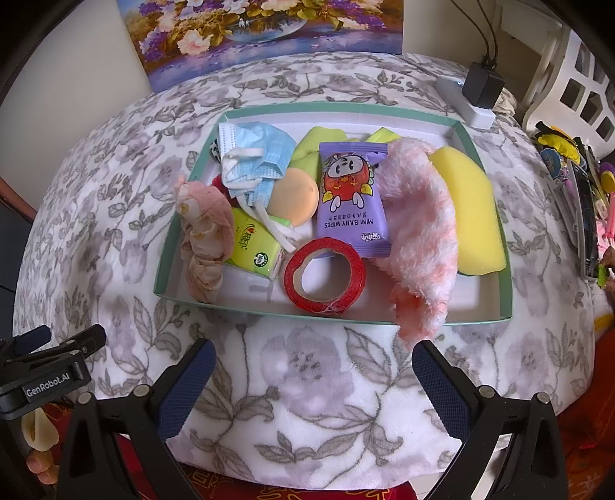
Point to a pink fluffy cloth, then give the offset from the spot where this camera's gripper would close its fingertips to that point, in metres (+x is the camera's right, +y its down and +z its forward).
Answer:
(418, 239), offset (0.065, -0.056, 0.005)

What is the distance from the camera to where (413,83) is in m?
0.274

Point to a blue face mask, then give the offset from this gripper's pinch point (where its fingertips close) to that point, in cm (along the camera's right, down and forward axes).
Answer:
(255, 162), offset (-4.3, -11.7, 2.9)

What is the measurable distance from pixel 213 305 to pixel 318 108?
23.8 cm

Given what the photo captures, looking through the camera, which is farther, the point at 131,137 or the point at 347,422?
the point at 131,137

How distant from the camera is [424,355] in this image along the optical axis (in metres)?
0.090

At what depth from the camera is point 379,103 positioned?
0.845ft

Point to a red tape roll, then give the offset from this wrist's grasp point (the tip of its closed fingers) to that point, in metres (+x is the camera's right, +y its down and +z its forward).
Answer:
(325, 275), offset (0.010, -0.033, 0.058)

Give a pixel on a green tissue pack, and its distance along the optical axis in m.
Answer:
(252,246), 0.173 m

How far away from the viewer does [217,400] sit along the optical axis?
0.163 meters

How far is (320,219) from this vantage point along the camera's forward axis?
18.7cm

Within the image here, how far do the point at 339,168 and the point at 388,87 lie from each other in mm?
246

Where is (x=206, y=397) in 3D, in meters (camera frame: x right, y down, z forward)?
(-0.088, 0.106, 0.164)

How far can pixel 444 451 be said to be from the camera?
0.128 m

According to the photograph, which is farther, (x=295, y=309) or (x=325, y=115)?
(x=325, y=115)

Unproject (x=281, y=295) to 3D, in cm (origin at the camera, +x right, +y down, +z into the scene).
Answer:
(-2.3, 1.9, 18.6)

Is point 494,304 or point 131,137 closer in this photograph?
point 494,304

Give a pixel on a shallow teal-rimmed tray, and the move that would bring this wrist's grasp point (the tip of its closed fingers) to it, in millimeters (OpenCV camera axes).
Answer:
(504, 246), offset (163, -58, 22)

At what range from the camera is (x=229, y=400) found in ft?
0.534

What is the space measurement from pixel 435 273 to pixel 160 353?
232mm

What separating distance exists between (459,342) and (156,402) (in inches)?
7.92

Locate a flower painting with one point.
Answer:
[265,34]

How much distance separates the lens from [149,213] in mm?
234
